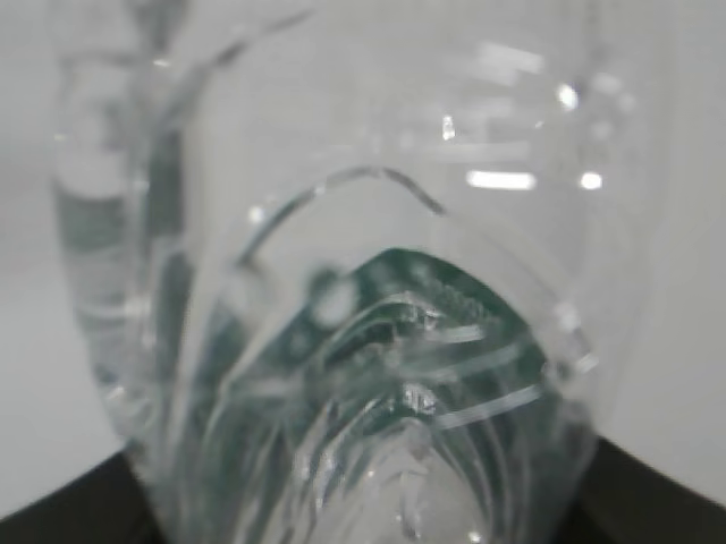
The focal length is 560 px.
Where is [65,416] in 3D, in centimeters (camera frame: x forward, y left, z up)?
(33.0, 17.7, -9.7)

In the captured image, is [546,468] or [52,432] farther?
[52,432]

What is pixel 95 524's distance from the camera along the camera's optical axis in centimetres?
6.2

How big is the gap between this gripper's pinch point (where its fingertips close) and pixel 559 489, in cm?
5.5

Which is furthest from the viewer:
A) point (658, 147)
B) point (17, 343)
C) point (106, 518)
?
point (658, 147)

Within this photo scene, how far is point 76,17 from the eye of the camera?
0.918 feet

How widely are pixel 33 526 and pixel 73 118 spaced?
0.272m

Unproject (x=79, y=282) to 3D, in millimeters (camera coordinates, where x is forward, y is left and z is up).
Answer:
(307, 156, -17)

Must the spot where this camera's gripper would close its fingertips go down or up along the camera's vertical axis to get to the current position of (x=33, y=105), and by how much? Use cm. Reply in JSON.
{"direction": "up", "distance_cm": 9.6}

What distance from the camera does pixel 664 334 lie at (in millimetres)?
410

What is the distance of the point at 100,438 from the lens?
0.360 meters

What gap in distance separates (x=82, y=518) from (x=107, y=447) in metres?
0.346

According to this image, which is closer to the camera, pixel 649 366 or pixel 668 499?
pixel 668 499

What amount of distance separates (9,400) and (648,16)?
1.519 feet

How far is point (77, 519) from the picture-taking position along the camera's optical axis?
63mm

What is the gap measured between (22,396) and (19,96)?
157mm

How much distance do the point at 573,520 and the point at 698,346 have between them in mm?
403

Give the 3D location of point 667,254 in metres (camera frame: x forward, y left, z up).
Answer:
(0.407, -0.219, -0.002)

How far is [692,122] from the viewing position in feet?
1.301

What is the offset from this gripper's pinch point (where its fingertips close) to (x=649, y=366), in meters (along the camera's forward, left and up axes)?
(0.291, -0.210, -0.059)

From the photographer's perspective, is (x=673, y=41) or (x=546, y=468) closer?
(x=546, y=468)

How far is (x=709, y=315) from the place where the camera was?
15.80 inches

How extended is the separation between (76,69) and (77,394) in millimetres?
187

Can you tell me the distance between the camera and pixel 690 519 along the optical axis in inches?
2.41

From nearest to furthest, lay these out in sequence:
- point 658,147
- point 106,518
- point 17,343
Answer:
point 106,518 → point 17,343 → point 658,147

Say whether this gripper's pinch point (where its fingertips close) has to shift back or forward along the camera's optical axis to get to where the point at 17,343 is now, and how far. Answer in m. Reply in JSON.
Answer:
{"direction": "forward", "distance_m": 0.172}

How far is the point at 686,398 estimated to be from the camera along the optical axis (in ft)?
1.341
